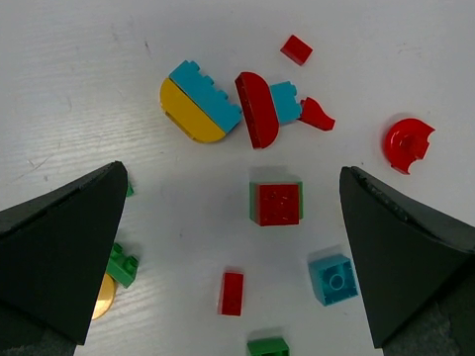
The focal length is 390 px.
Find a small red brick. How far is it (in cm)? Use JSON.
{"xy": [231, 292], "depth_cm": 31.3}
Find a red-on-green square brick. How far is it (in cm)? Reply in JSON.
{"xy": [275, 203], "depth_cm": 30.2}
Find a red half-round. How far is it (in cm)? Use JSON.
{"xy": [256, 109], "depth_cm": 31.2}
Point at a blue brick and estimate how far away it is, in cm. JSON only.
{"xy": [332, 278], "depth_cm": 32.7}
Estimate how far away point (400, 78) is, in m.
0.38
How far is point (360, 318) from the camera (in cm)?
34.7
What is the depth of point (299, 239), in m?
0.34
